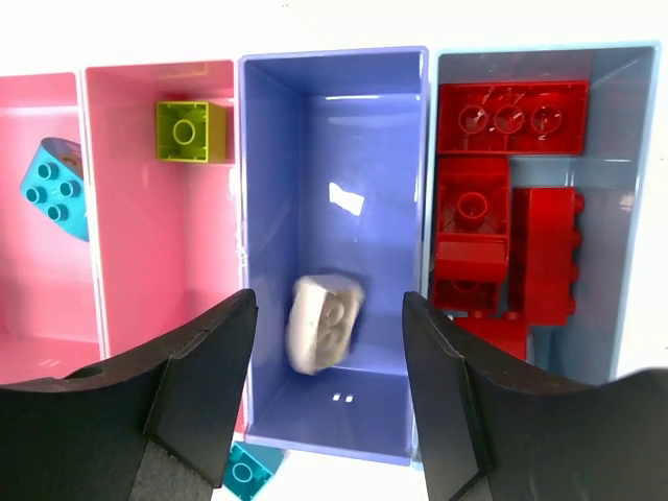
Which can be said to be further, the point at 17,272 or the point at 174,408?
the point at 17,272

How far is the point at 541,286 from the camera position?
7.24 inches

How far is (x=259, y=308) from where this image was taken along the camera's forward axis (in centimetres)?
18.7

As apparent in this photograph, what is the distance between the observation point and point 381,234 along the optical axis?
0.230 m

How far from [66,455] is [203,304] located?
0.210 meters

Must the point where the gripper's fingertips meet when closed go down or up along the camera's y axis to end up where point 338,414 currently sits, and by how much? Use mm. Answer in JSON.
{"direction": "down", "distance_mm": 62}

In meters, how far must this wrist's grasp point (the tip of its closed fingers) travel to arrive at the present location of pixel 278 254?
0.065

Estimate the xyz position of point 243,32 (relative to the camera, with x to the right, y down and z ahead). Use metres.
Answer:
(-0.056, -0.122, 0.230)

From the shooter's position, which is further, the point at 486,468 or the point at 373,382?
the point at 373,382

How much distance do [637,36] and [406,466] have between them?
22.6cm

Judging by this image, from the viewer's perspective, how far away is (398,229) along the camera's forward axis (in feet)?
0.746

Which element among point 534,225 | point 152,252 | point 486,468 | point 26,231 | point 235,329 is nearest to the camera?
point 486,468

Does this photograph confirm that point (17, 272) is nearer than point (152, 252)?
No

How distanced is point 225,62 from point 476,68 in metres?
0.101

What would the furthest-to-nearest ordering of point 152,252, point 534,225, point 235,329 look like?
point 152,252 → point 534,225 → point 235,329

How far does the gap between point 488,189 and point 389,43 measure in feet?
0.316

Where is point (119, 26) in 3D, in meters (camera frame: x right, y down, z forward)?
(-0.135, -0.133, 0.244)

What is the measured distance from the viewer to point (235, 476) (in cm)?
25.3

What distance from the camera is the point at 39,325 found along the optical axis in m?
0.289

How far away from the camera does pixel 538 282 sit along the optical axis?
184 mm

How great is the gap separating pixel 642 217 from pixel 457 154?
0.337 ft

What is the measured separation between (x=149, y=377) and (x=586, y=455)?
0.067m

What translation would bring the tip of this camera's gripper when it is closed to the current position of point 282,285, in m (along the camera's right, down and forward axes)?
(-0.026, 0.001, 0.064)

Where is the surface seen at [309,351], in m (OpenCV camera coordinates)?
(-0.017, 0.053, 0.208)

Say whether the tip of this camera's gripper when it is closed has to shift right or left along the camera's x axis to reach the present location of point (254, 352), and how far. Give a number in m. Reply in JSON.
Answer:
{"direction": "left", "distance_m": 0.034}

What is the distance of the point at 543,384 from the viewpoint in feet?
0.219

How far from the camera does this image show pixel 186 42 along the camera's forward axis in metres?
0.237
